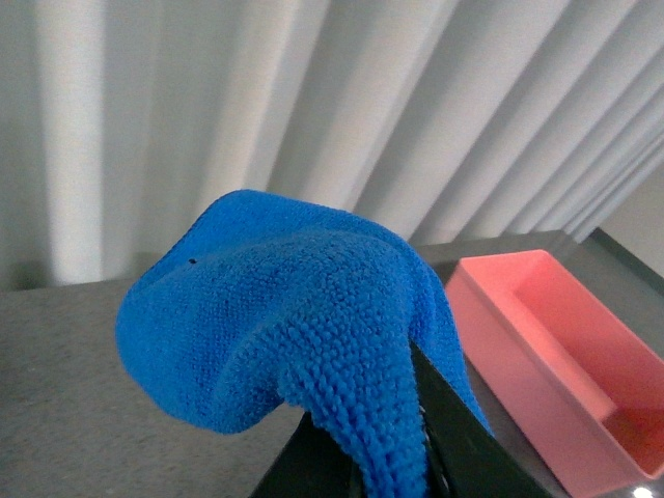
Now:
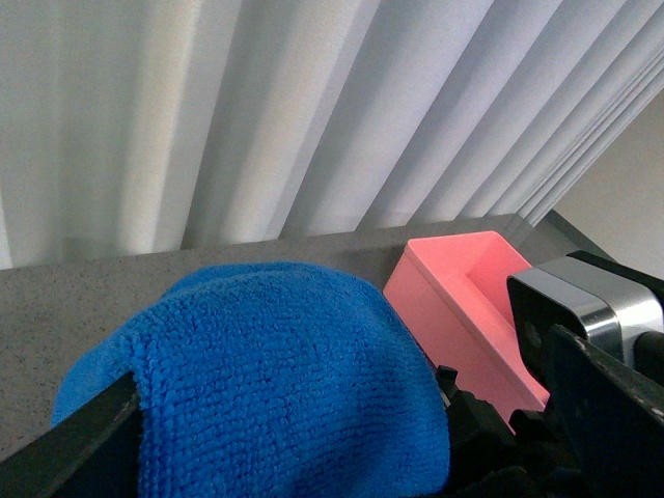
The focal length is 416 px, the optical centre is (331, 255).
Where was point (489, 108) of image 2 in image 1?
[539, 128]
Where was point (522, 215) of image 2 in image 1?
[567, 231]
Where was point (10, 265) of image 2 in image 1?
[98, 276]
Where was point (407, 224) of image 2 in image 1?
[453, 241]
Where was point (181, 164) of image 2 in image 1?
[251, 186]
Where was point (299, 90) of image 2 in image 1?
[362, 117]
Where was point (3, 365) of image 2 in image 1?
[98, 368]
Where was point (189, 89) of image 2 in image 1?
[265, 119]
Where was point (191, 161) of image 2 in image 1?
[260, 183]
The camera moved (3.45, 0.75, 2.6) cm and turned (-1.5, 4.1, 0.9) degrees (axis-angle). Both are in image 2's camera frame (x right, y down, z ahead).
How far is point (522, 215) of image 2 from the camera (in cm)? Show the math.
Same point in image 1: (567, 231)
Lens distortion: small
Corrected for the turn = (567, 231) rotated by (1.5, -4.1, -0.9) degrees = (529, 218)
Shift in x = 529 - 522 = 7 px, too small to triangulate
Depth by eye: about 110.9 cm
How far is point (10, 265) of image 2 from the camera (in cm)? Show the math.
Same point in image 1: (98, 276)
Lens distortion: small
Corrected for the turn = (98, 276) rotated by (1.5, -4.1, -0.9) degrees = (58, 270)
Shift in x = 58 - 10 = 48 px
Pixels from centre = 58 - 331 = -273 px
Depth = (focal length * move right - pixels from centre * move ahead) / shift = (416 * 3.45 - (-273) * 2.6) / 48 = (1435.2 - (-709.8)) / 48 = 2145 / 48 = 44.7 cm
